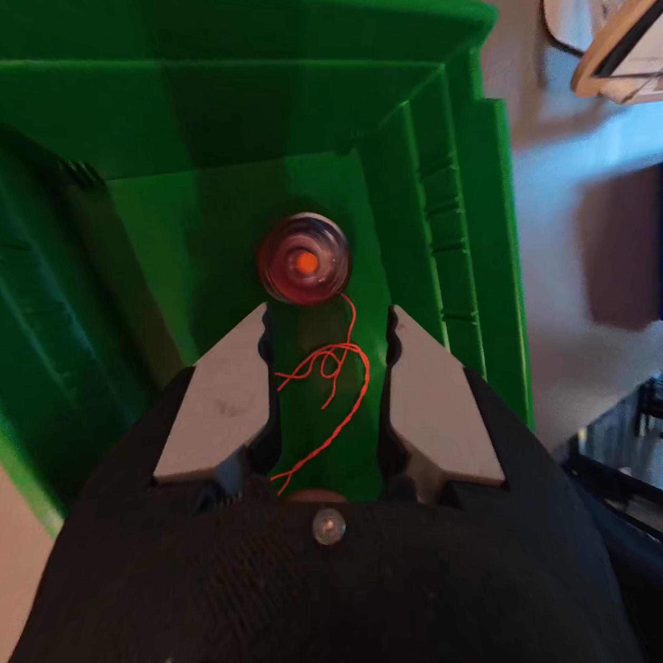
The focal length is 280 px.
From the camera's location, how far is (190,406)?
0.077 metres

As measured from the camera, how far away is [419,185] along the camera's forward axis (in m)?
0.176

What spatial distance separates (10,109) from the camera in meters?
0.092

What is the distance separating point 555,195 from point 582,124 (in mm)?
91

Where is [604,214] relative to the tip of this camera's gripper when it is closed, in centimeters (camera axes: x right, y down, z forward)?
(36.2, -14.0, 21.7)

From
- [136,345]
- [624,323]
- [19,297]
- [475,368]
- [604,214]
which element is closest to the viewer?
[19,297]

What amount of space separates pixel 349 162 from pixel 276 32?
117 millimetres

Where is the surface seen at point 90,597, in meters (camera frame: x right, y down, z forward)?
(-0.038, 0.043, 0.045)

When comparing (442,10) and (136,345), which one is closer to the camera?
(442,10)

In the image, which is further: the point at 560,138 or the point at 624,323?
the point at 624,323

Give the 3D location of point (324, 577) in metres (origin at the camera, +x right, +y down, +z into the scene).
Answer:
(-0.001, 0.039, 0.044)

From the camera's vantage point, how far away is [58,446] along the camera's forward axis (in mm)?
85

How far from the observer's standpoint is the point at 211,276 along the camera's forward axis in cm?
17.6

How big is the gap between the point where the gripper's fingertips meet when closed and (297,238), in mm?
47

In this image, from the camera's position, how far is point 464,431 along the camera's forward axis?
0.071 meters

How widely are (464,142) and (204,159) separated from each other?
141 mm

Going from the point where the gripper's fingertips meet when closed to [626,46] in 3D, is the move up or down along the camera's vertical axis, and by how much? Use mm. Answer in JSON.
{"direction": "up", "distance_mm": 212}

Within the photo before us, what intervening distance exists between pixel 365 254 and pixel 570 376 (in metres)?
0.373

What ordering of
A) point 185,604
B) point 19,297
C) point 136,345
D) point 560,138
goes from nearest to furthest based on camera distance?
point 185,604 < point 19,297 < point 136,345 < point 560,138

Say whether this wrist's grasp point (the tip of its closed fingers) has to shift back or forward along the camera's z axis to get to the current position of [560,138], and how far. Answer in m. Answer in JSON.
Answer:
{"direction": "forward", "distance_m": 0.157}

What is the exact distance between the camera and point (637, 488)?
5.884 ft

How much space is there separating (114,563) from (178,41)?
13.8cm

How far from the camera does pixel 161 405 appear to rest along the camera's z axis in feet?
0.252

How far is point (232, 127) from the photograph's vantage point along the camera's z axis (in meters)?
0.137

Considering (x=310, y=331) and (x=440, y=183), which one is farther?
(x=310, y=331)

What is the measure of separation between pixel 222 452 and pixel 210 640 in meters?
0.032

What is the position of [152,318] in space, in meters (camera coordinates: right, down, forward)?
(-0.106, -0.008, 0.165)
